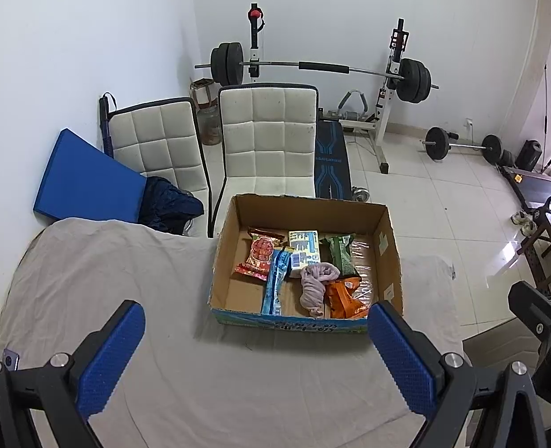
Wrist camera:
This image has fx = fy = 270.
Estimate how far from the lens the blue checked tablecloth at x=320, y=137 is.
I can't see the blue checked tablecloth here.
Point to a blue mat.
x=84, y=177
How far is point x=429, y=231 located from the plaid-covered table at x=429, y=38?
This image doesn't seem to have a plaid-covered table in it.
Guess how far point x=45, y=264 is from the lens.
roughly 19.8 in
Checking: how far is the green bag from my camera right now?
roughly 20.7 in
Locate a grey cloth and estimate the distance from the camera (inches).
x=119, y=275, 21.1 in
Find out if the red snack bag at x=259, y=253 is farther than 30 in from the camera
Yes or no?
no
